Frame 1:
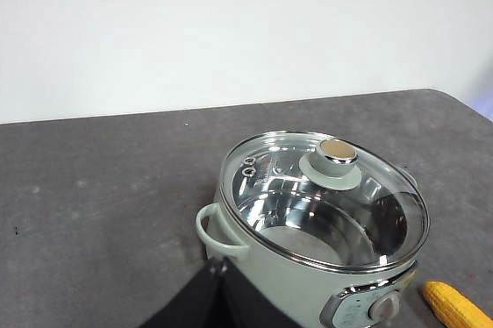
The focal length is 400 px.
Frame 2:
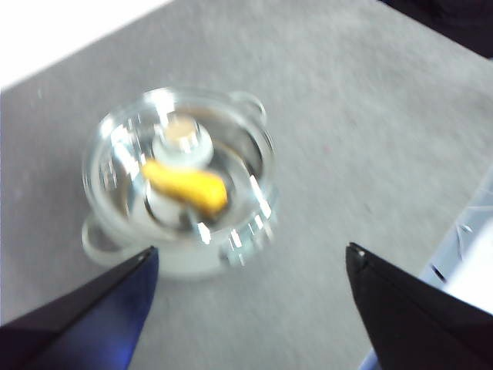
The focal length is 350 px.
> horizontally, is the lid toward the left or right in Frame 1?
Right
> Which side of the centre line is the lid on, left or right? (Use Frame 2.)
Left
